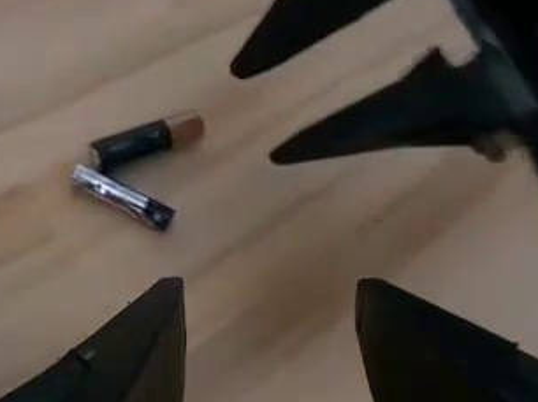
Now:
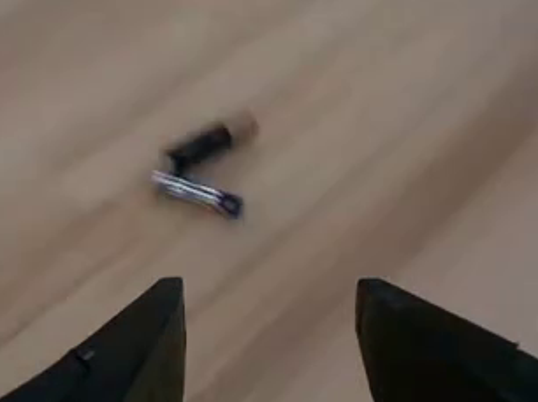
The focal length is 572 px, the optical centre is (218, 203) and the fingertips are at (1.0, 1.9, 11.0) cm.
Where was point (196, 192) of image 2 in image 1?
[122, 196]
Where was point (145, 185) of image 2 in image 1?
[64, 178]
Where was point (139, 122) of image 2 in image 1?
[66, 105]
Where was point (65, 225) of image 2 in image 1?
out of view
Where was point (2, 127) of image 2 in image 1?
out of view
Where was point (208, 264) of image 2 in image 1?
[131, 273]
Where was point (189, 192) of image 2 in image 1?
[113, 194]
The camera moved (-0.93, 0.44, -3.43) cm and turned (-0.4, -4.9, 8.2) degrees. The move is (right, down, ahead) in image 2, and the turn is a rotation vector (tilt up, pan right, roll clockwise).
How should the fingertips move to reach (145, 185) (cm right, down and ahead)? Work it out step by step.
In image 1: (64, 178)
Lens distortion: small
Without the rotation = (64, 178) rotated by (0.4, 4.9, -8.2) degrees = (113, 193)
Parallax in x = 113 − 145 = -32 px
Pixels from centre = 113 − 218 = -105 px
Depth = (focal length × move right − pixels from centre × move ahead) ÷ parallax = (572 × (-0.93) − (-105) × (-3.43)) ÷ (-32) = (-531.96 − 360.15) ÷ (-32) = -892.11 ÷ (-32) = 27.9 cm
Right of the camera = (x − centre x) × depth ÷ focal length = (145 − 218) × 27.9 ÷ 572 = -3.6 cm
Down from the camera = (y − centre y) × depth ÷ focal length = (185 − 203) × 27.9 ÷ 572 = -0.9 cm
Offset = (right, down, depth) − fingertips = (-3.6, -0.9, 27.9) − (1.0, 1.9, 11.0) = (-4.6, -2.8, 16.9) cm
Between the fingers? no
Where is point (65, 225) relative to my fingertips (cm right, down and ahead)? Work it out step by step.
In image 1: out of view, so can't triangulate
Estimated depth ≈ 25.6 cm
Right of the camera = (x − centre x) × depth ÷ focal length = (65 − 218) × 25.6 ÷ 572 = -6.8 cm
Down from the camera = (y − centre y) × depth ÷ focal length = (225 − 203) × 25.6 ÷ 572 = 1.0 cm
Offset = (right, down, depth) − fingertips = (-6.8, 1.0, 25.6) − (1.0, 1.9, 11.0) = (-7.8, -0.9, 14.6) cm
Between the fingers? no
